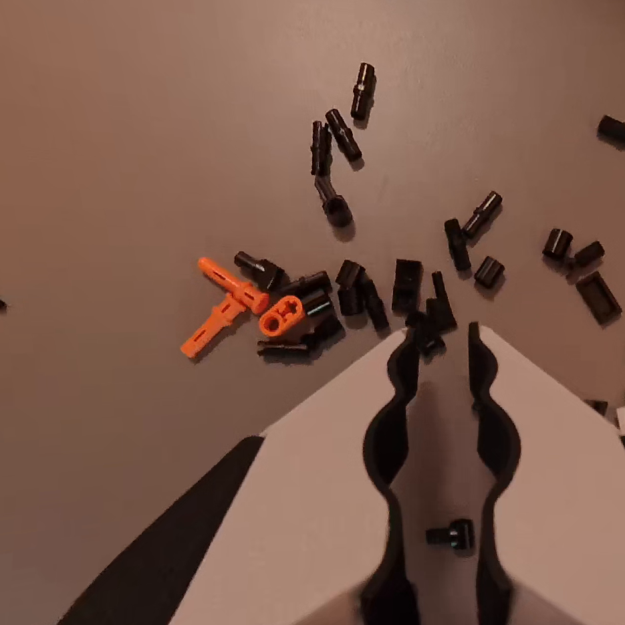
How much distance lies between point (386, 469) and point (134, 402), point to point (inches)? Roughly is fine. 5
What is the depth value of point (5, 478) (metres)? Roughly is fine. 0.20
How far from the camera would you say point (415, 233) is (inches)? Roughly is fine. 7
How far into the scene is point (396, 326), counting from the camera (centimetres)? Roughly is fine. 18
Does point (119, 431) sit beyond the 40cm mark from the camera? nope
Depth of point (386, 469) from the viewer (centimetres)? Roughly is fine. 10
